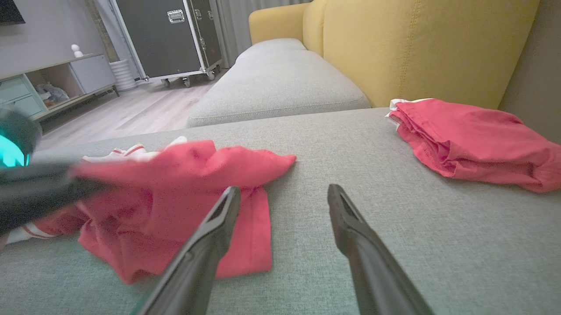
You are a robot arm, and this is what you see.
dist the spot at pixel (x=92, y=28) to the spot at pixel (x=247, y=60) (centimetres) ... 285.4
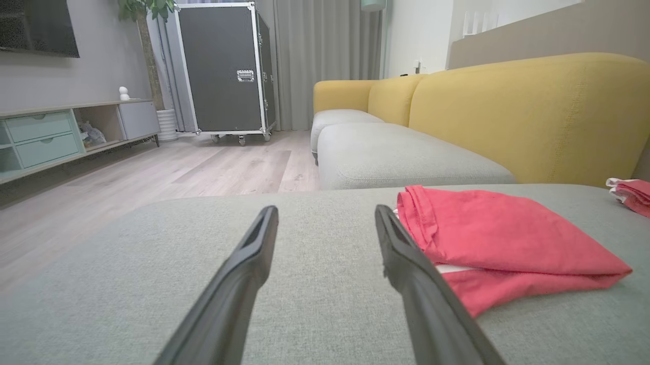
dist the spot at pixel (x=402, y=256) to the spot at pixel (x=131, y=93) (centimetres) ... 353.2
